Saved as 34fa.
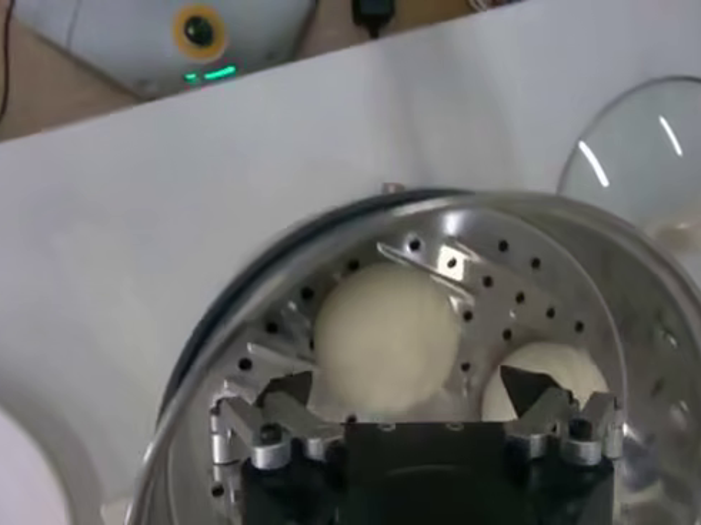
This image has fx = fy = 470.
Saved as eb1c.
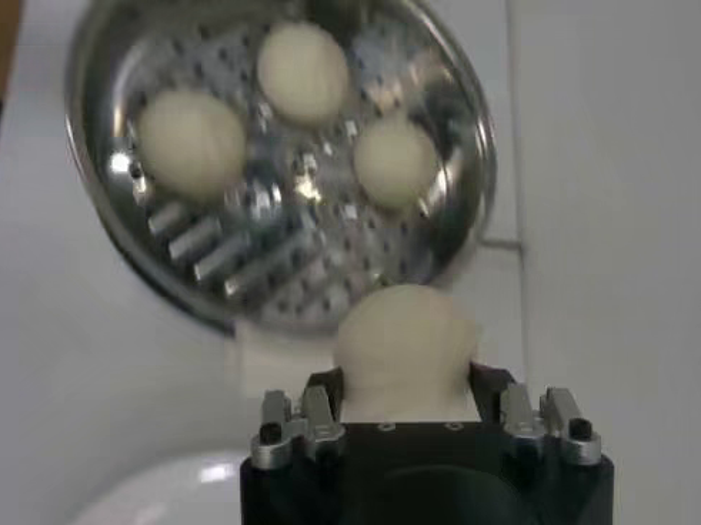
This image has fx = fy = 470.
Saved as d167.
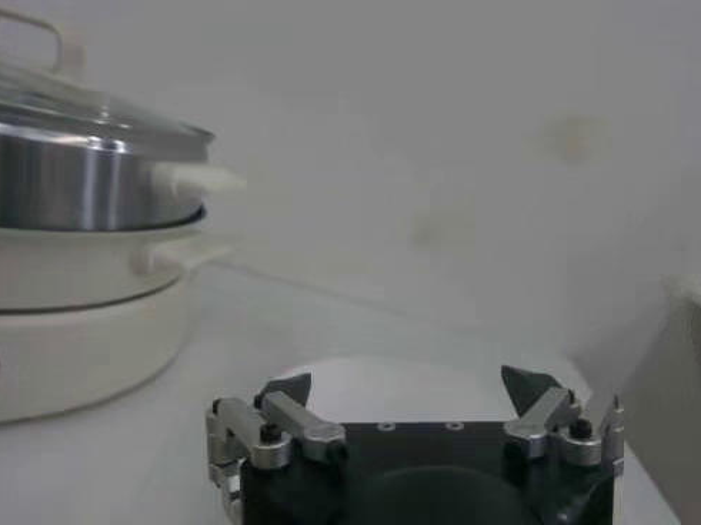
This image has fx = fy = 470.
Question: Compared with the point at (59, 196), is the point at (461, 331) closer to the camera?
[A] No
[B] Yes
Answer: A

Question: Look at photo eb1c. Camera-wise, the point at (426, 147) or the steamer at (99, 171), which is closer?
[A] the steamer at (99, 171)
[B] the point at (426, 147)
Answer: A

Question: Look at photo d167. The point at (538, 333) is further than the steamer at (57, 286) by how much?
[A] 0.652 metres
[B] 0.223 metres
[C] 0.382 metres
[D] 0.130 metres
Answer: C

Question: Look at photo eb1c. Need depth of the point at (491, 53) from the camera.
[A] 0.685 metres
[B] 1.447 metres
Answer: A

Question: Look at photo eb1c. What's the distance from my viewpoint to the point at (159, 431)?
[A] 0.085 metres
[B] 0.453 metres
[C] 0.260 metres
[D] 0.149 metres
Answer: B

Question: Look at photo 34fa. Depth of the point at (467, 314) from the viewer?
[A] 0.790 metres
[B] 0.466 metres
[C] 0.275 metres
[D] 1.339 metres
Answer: C

